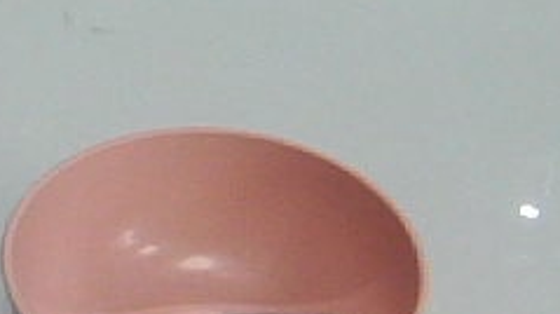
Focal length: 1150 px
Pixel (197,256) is 2.5 cm above the table.
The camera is 30.1 cm above the table.
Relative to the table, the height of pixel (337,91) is 0.0 cm.
